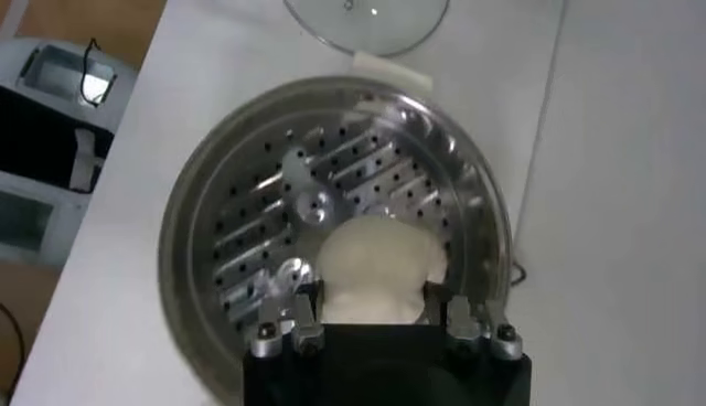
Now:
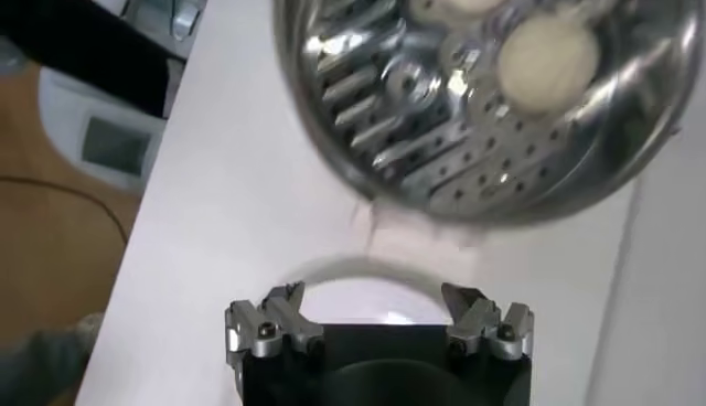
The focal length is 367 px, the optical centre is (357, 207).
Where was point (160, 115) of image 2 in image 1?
[67, 187]
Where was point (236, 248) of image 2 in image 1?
[139, 386]
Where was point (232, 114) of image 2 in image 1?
[137, 251]
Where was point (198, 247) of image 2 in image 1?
[97, 388]
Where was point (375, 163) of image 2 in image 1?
hidden
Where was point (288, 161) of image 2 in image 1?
hidden
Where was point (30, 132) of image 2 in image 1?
out of view
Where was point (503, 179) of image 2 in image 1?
hidden
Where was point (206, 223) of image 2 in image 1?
[107, 363]
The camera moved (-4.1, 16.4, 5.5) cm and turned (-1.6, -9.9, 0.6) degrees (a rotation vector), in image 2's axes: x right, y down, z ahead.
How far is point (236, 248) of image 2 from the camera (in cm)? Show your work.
Match in image 1: (139, 386)
Lens distortion: small
Corrected for the turn = (139, 386) rotated by (1.6, 9.9, -0.6) degrees = (221, 362)
Parallax in y = 362 − 248 = 114 px
Pixels from centre = 362 − 207 = 155 px
Depth = (focal length × move down − pixels from centre × move ahead) ÷ parallax = (367 × 16.4 − 155 × 5.5) ÷ 114 = (6018.8 − 852.5) ÷ 114 = 5166.3 ÷ 114 = 45.3 cm
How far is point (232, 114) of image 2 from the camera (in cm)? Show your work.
Match in image 1: (137, 251)
Lens distortion: small
Corrected for the turn = (137, 251) rotated by (1.6, 9.9, -0.6) degrees = (217, 239)
Parallax in y = 239 − 114 = 125 px
Pixels from centre = 239 − 207 = 32 px
Depth = (focal length × move down − pixels from centre × move ahead) ÷ parallax = (367 × 16.4 − 32 × 5.5) ÷ 125 = (6018.8 − 176) ÷ 125 = 5842.8 ÷ 125 = 46.7 cm
